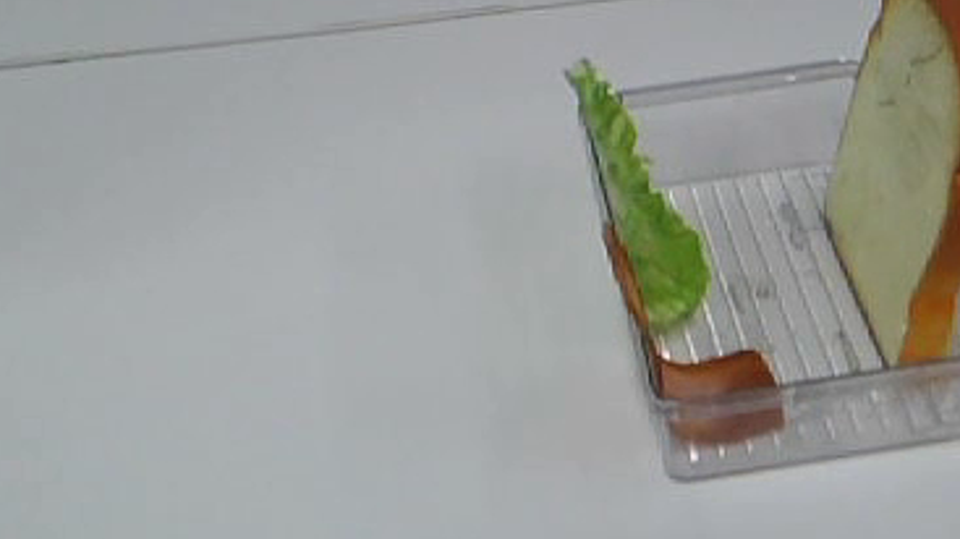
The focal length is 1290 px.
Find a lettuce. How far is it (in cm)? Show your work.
Position in the image: (668, 255)
Edges: (608, 85), (687, 315)
Size in the image = √((687 - 608)² + (315 - 85)²) = 243 px
Actual size ≈ 10.6 cm
Depth = focal length × actual size / size in the image = 1290 × 10.6 / 243 = 56.3 cm
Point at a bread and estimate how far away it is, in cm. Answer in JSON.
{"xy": [924, 142], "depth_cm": 47.3}
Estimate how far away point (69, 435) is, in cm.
51.9
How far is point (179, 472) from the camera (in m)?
0.504
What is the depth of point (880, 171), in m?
0.517
